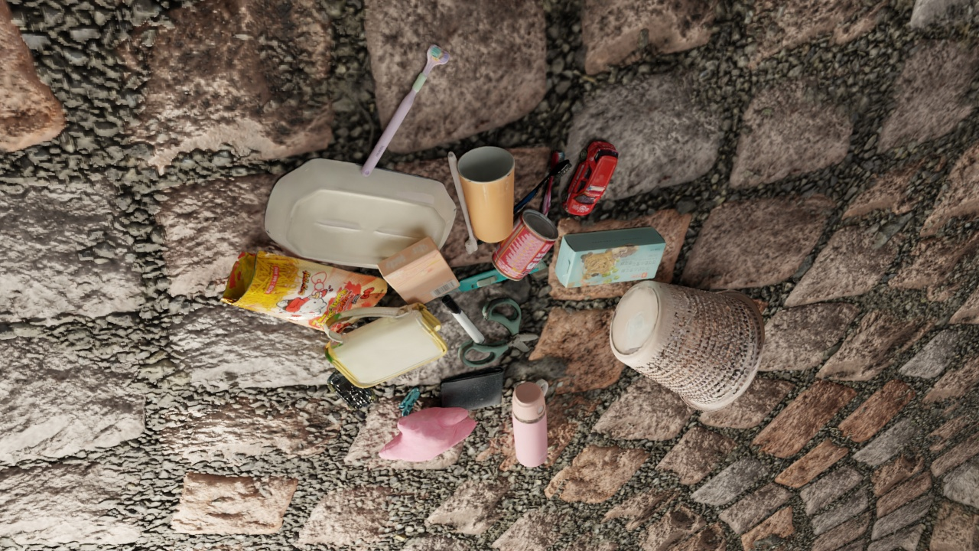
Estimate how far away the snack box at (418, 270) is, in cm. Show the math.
Opposite edges: (392, 288), (445, 260)
True size ≈ 8.7 cm
Apparent size = √((445 - 392)² + (288 - 260)²) = 60 px
Focal length ≈ 700 px
Depth = focal length · true size / apparent size = 700 · 8.7 / 60 = 101.5 cm
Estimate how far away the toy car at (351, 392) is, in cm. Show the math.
Opposite edges: (327, 379), (371, 402)
True size ≈ 8.2 cm
Apparent size = √((371 - 327)² + (402 - 379)²) = 50 px
Depth = focal length · true size / apparent size = 700 · 8.2 / 50 = 114.8 cm
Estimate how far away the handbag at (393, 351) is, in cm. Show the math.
Opposite edges: (325, 346), (447, 346)
True size ≈ 18.4 cm
Apparent size = 447 - 325 = 122 px
Depth = focal length · true size / apparent size = 700 · 18.4 / 122 = 105.6 cm
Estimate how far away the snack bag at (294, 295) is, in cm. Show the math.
Opposite edges: (230, 272), (374, 306)
True size ≈ 20.9 cm
Apparent size = √((374 - 230)² + (306 - 272)²) = 148 px
Depth = focal length · true size / apparent size = 700 · 20.9 / 148 = 98.9 cm
